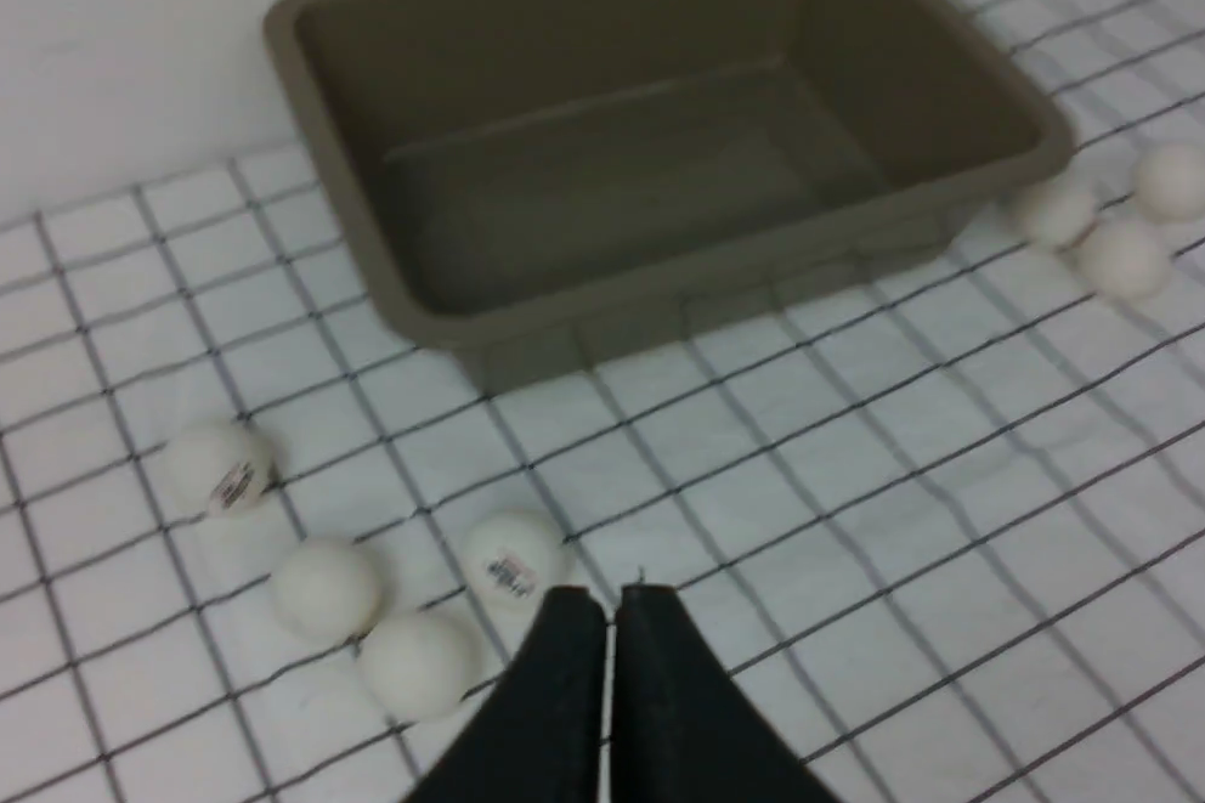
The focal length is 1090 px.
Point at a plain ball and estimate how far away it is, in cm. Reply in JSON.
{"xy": [1172, 174], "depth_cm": 61.2}
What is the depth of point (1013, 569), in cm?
46.7
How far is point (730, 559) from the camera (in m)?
0.461
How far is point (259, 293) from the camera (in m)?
0.540
